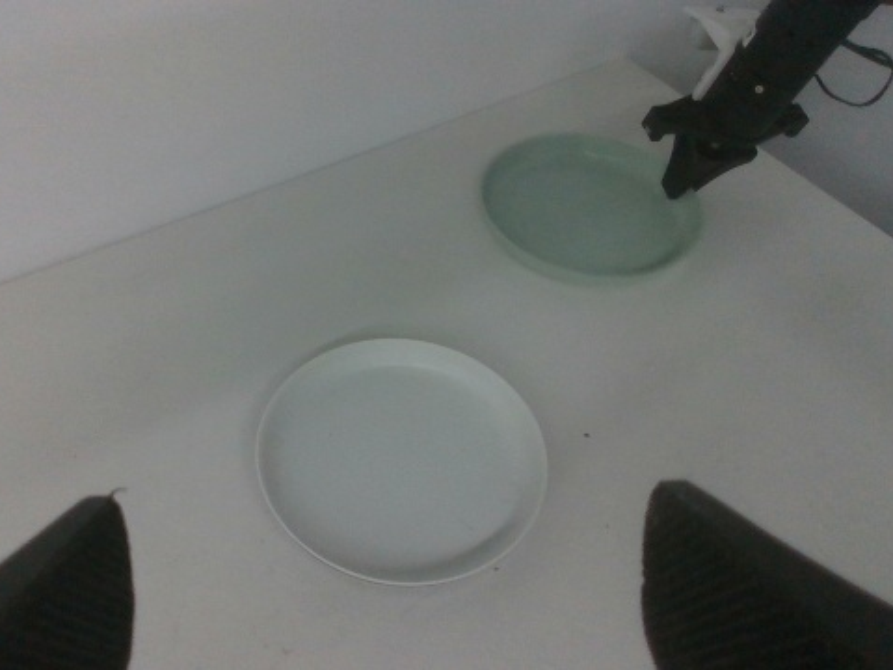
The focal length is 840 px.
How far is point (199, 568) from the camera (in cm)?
50.7
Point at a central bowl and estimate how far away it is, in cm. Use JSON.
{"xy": [399, 456], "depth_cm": 56.0}
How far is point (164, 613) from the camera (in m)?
0.489
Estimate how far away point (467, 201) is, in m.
0.729
